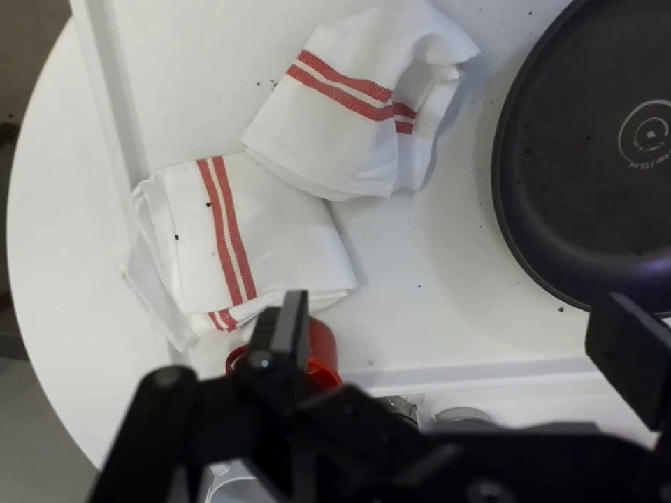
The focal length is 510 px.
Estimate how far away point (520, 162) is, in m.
0.461
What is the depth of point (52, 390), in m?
0.583
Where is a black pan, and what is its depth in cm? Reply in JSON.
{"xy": [644, 154], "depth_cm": 46.5}
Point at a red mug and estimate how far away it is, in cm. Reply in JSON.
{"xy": [323, 342], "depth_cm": 50.0}
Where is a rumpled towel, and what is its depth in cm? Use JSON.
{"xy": [335, 133], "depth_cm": 40.7}
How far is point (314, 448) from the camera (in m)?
0.093
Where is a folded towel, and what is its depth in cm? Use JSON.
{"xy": [283, 231], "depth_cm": 48.6}
